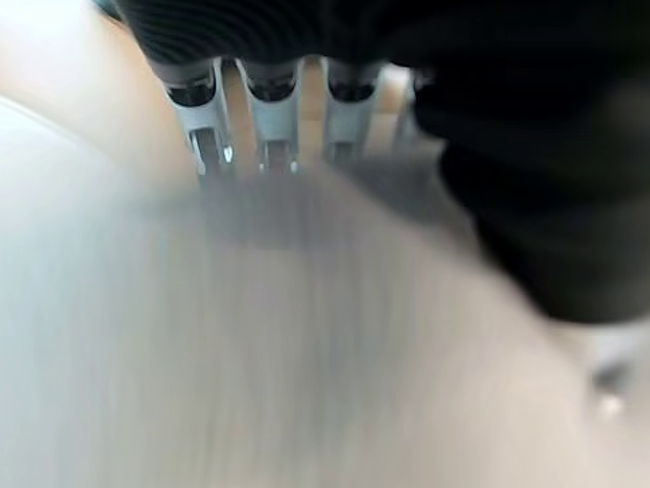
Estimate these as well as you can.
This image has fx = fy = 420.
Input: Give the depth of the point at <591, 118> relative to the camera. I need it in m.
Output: About 0.059 metres
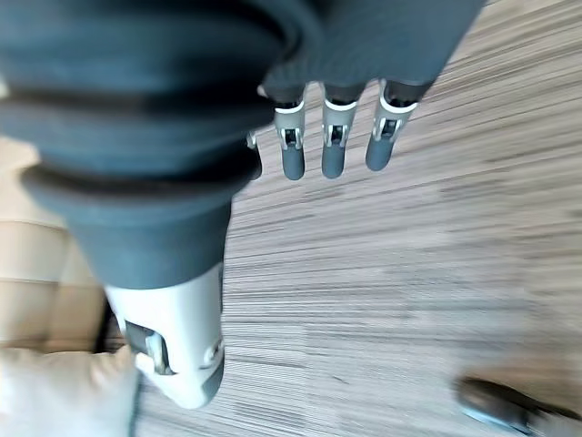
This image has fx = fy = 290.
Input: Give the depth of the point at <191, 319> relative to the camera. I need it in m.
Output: About 0.072 metres
